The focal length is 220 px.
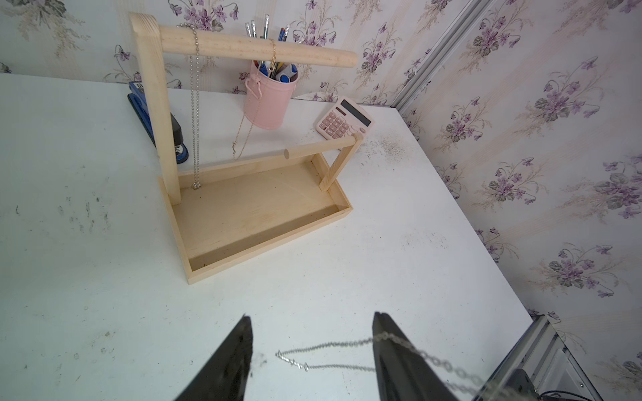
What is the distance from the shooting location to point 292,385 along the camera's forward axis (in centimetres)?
30.4

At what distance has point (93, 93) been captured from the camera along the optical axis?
385 millimetres

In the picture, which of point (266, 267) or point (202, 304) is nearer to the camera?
point (202, 304)

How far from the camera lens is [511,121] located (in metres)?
0.604

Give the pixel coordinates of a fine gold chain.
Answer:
(233, 145)

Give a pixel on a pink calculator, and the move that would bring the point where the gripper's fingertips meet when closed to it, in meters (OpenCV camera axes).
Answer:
(342, 120), offset (0.068, -0.246, 0.511)

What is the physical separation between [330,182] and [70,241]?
0.390 metres

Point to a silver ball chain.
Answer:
(196, 109)

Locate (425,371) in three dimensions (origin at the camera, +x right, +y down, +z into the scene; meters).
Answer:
(0.031, 0.047, 0.064)

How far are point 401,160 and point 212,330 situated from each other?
1.976ft

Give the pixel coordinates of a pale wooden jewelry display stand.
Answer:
[156,104]

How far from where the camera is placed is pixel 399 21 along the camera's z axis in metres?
0.583

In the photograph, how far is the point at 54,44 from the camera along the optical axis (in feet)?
1.156

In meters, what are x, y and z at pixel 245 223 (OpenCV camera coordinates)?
(-0.121, 0.040, 0.383)

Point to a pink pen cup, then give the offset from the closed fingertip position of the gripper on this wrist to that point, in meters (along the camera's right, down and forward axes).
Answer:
[268, 101], offset (-0.098, -0.231, 0.356)

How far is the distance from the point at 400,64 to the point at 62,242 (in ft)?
2.775

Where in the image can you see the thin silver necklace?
(330,345)

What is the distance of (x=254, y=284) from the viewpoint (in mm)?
345

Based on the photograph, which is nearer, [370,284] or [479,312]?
[370,284]

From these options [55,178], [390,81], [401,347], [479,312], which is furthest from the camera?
[390,81]

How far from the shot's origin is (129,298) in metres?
0.278

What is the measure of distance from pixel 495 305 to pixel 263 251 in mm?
567

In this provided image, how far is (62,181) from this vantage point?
1.008ft
